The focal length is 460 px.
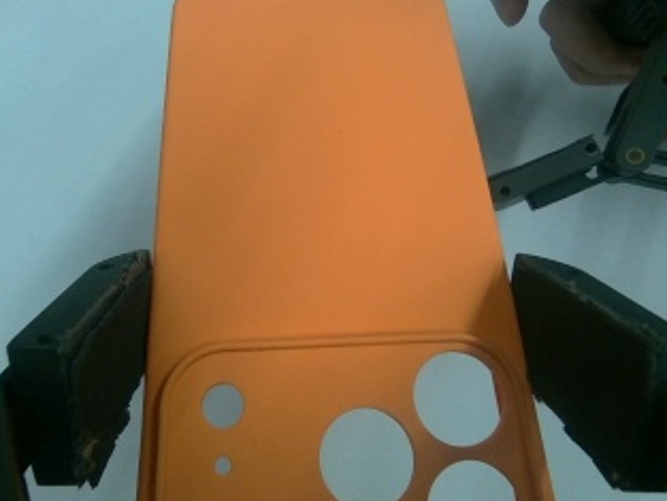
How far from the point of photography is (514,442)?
3.16 inches

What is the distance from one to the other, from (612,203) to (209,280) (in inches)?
9.42

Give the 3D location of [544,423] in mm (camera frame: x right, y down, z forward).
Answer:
(89, 73, 204)

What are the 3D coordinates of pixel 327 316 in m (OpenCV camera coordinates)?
(-0.001, 0.012, 0.083)

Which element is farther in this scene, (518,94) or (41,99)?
(518,94)

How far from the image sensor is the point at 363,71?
0.337ft

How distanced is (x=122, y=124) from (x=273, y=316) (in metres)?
0.19

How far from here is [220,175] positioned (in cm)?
9.1

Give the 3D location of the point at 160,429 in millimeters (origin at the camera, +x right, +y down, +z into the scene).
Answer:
(-28, 29, 73)

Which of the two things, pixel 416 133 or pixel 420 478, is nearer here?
pixel 420 478

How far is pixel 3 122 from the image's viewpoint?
21.8 centimetres

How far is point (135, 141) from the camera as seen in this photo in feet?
0.74

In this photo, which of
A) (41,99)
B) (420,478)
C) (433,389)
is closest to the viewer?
(420,478)

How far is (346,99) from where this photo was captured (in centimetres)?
10.0

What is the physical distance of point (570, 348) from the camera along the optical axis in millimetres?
78

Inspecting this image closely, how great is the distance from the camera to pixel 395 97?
0.10m

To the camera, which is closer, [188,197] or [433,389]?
[188,197]

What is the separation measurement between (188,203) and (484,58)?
0.25 meters

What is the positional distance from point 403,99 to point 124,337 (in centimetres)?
7.4

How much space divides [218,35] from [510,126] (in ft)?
0.66

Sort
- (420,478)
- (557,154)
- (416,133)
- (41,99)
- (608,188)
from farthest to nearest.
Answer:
1. (608,188)
2. (41,99)
3. (557,154)
4. (416,133)
5. (420,478)

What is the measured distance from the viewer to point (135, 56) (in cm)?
24.5
